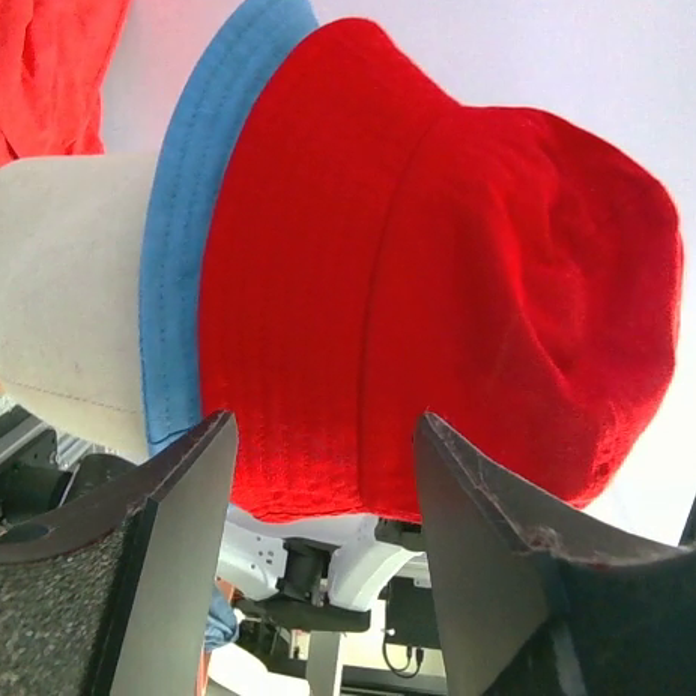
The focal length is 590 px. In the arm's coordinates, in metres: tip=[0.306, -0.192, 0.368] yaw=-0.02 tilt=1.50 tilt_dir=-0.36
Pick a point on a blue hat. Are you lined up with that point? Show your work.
Blue hat: at (274, 20)
Going straight down, the gripper lands: left of the image
Offset right in the image ≈ 0.139 m
Offset up in the image ≈ -0.003 m
Image right, in the arm's axes = (cos(yaw), sin(yaw)) = (cos(-0.02), sin(-0.02)) = (1.000, -0.020)
Image up, in the arm's axes = (-sin(yaw), cos(yaw)) = (0.020, 1.000)
Move = offset right × image right + offset up × image up = 0.139 × (1.000, -0.020) + (-0.003) × (0.020, 1.000) = (0.139, -0.006) m
Goal = tip + move = (0.306, -0.192) + (0.139, -0.006) = (0.445, -0.198) m
Distance to move = √(0.139² + (-0.006)²) = 0.139 m
Lined up (within 0.02 m)? 0.139 ≥ 0.02, so no
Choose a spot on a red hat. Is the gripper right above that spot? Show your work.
Red hat: at (420, 251)
Going straight down, the gripper lands: left of the image
Offset right in the image ≈ 0.062 m
Offset up in the image ≈ -0.023 m
Image right, in the arm's axes = (cos(yaw), sin(yaw)) = (cos(-0.02), sin(-0.02)) = (1.000, -0.020)
Image up, in the arm's axes = (-sin(yaw), cos(yaw)) = (0.020, 1.000)
Move = offset right × image right + offset up × image up = 0.062 × (1.000, -0.020) + (-0.023) × (0.020, 1.000) = (0.062, -0.024) m
Goal = tip + move = (0.306, -0.192) + (0.062, -0.024) = (0.368, -0.216) m
Distance to move = √(0.062² + (-0.024)²) = 0.066 m
Lined up (within 0.02 m)? 0.066 ≥ 0.02, so no
